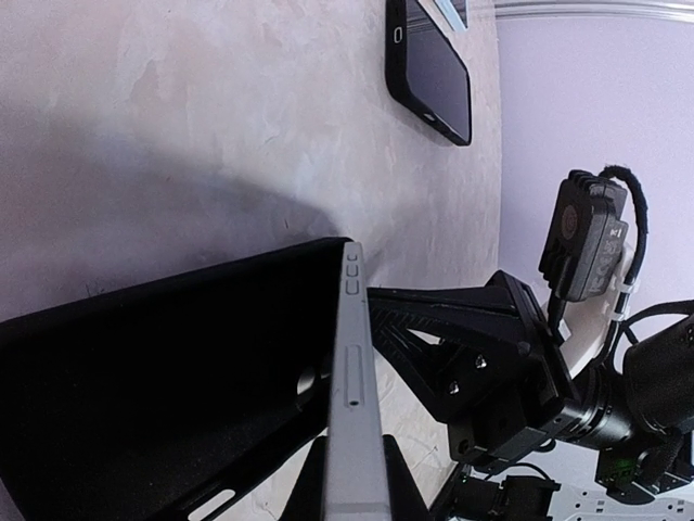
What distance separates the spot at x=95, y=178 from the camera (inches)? 3.1 inches
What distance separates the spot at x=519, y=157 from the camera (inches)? 23.0 inches
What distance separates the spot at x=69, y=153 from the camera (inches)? 2.8 inches
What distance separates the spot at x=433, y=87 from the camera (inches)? 9.0 inches
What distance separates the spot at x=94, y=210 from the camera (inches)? 3.1 inches
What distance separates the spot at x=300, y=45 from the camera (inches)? 5.3 inches
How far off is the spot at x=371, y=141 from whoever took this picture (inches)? 7.5 inches
